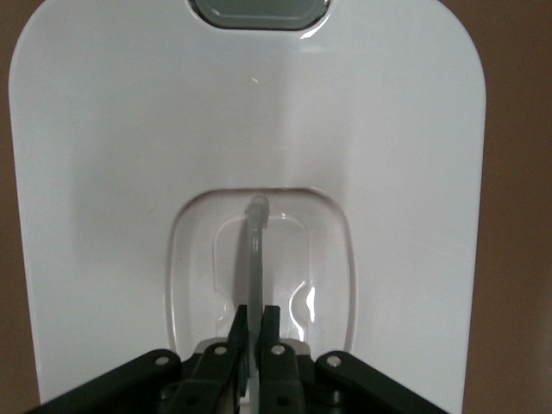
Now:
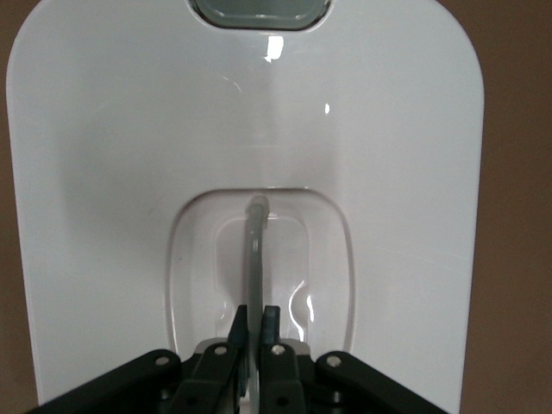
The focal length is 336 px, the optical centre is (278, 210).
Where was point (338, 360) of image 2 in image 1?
on the gripper
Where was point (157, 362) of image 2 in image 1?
on the gripper
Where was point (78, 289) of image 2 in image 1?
[87, 194]
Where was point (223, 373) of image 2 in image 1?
on the gripper
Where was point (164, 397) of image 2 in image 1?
on the gripper
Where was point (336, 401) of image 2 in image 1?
on the gripper
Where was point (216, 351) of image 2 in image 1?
on the gripper
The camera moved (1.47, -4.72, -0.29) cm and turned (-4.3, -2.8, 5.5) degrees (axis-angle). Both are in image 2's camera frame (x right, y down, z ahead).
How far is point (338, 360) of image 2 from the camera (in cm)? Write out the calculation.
Same point in image 1: it moves with the camera, so can't triangulate
Estimated depth ≈ 11.0 cm
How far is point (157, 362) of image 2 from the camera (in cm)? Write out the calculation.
Same point in image 1: it moves with the camera, so can't triangulate
Estimated depth ≈ 10.9 cm
